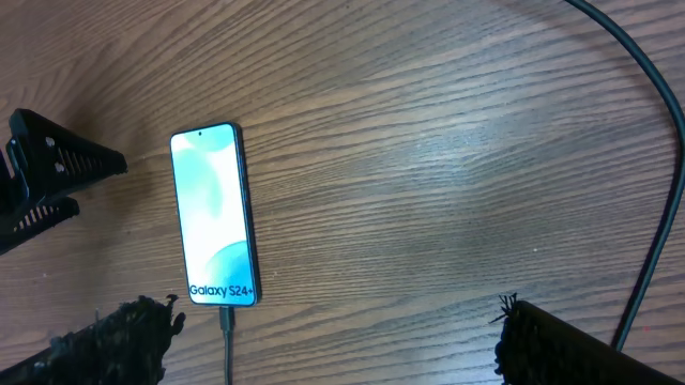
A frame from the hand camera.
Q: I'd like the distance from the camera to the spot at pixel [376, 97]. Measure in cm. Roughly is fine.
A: 25 centimeters
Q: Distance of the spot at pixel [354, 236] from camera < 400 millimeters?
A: Yes
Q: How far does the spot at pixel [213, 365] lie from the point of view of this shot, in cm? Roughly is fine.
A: 32 centimeters
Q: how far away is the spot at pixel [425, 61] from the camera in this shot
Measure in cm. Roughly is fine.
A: 24 centimeters
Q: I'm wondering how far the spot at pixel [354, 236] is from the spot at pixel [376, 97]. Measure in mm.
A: 105 millimeters
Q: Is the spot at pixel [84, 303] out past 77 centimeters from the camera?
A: No
